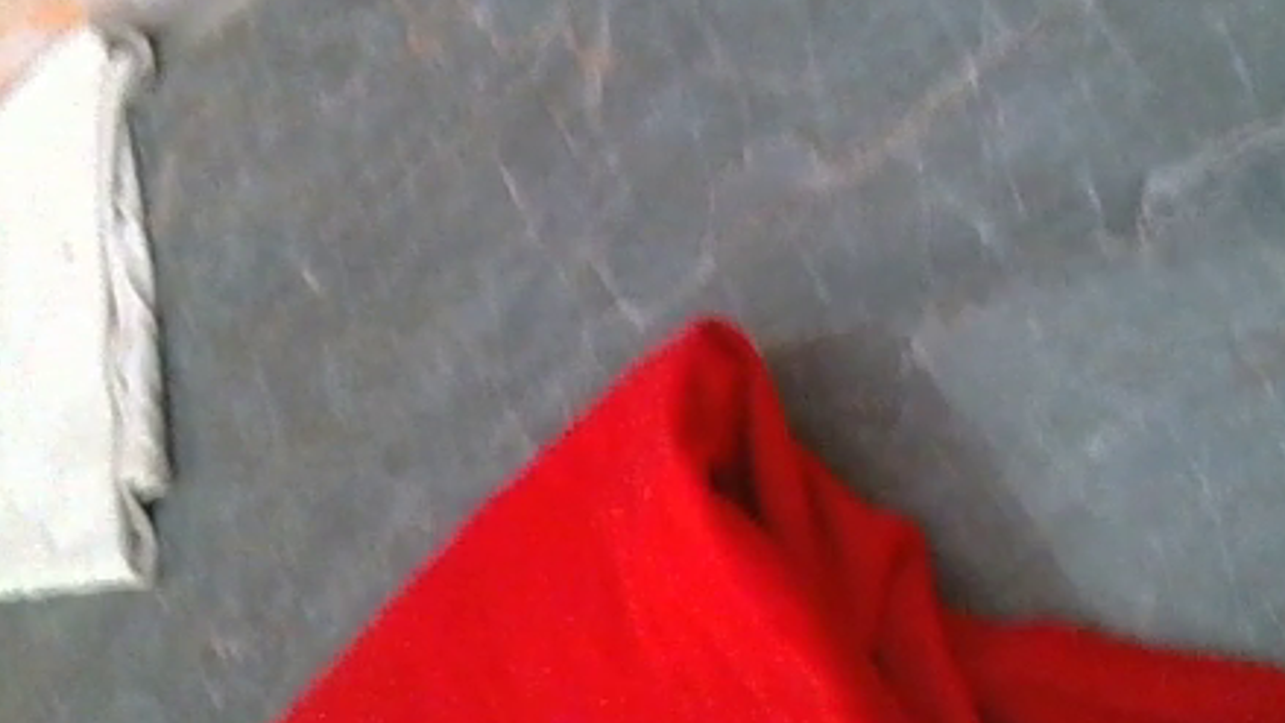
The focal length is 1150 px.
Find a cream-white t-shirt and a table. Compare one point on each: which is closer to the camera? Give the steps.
Cream-white t-shirt: at (33, 326), depth ≈ 49.6 cm
Table: at (1113, 30), depth ≈ 19.0 cm
Depths: 19.0 < 49.6
Closer: table
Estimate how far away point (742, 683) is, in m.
0.211
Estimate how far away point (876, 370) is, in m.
0.222
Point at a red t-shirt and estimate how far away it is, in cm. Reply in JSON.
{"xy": [589, 616], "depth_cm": 24.2}
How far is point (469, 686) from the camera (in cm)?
27.1
